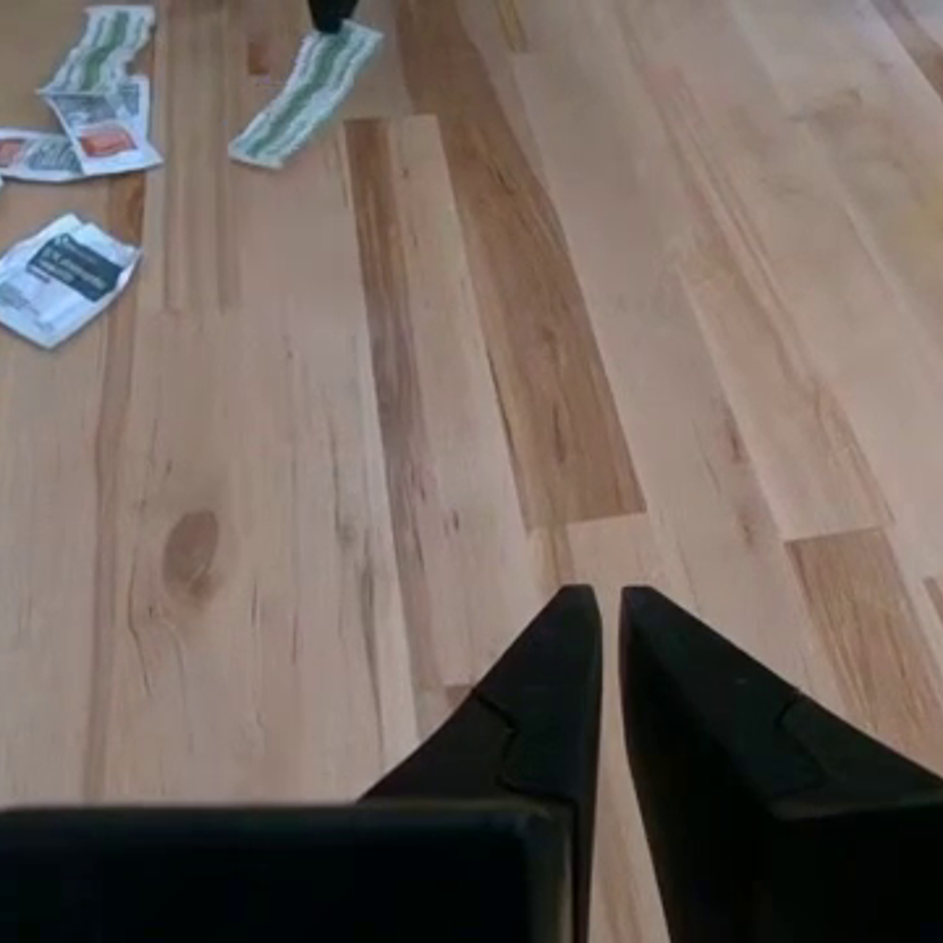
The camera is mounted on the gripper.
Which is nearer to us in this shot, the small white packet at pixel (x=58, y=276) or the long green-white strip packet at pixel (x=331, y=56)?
The small white packet.
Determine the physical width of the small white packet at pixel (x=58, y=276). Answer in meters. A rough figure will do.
About 0.05 m.
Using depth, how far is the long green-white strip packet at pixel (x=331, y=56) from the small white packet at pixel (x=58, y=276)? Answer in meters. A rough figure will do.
About 0.18 m.
